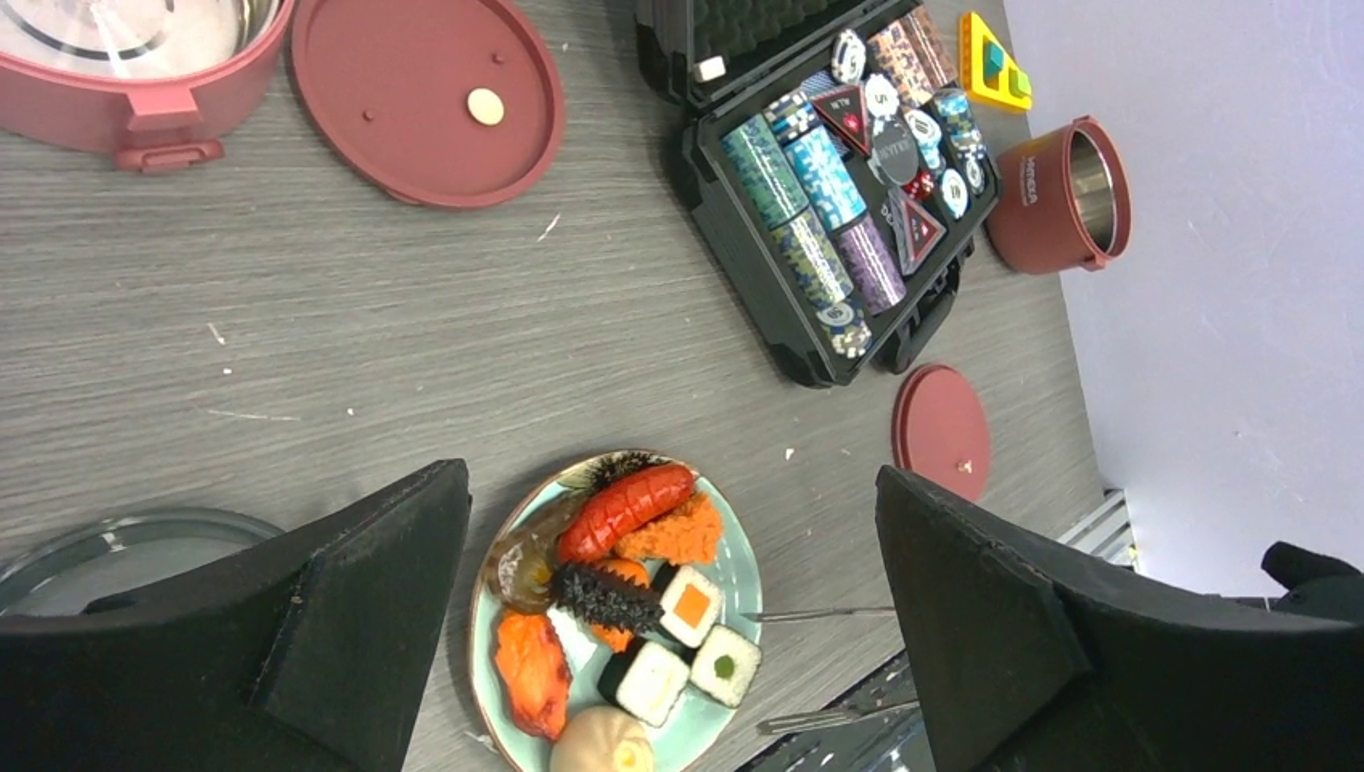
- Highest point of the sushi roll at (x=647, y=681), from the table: 1.4in.
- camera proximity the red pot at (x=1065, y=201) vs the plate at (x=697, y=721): The plate.
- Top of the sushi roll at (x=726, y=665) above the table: 1.6in.
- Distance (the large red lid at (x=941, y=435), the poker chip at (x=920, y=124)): 10.7in.
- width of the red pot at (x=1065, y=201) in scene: 6.2in.
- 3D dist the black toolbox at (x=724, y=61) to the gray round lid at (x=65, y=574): 17.3in.
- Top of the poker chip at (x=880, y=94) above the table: 2.2in.
